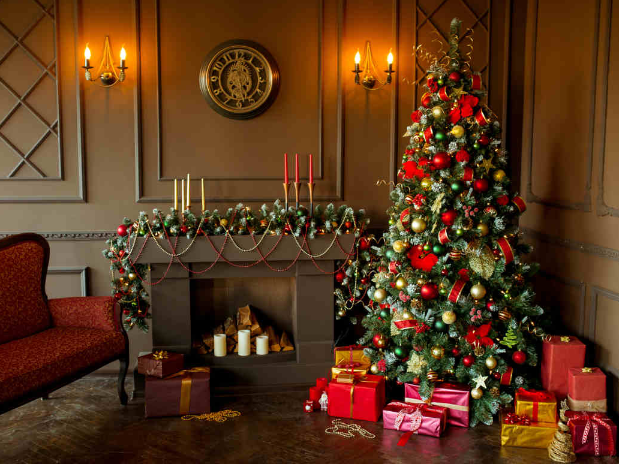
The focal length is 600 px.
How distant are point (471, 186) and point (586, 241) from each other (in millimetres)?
866

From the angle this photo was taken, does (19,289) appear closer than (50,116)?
Yes

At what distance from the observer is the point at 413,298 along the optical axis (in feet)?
12.0

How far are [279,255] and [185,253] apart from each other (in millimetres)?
630

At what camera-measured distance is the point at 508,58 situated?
4579 mm

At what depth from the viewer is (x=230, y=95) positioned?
176 inches

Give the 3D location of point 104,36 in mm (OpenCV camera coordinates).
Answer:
(-1486, -1421, 4378)

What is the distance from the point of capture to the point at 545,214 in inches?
170

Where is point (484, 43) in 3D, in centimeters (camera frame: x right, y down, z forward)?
(133, -143, 458)

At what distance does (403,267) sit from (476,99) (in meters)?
1.10

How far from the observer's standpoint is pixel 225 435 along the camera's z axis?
344cm

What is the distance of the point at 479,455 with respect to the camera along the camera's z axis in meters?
3.23

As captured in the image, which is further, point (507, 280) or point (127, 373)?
point (127, 373)

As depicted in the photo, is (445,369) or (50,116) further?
(50,116)

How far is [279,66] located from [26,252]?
86.3 inches

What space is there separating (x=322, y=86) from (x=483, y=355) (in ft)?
7.44

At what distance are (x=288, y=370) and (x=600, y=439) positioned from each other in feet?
6.46

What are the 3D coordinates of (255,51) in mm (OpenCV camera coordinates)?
(-398, -1327, 4427)

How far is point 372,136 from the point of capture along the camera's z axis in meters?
4.61

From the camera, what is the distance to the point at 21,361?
10.4 feet

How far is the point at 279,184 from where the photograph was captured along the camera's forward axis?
458 centimetres
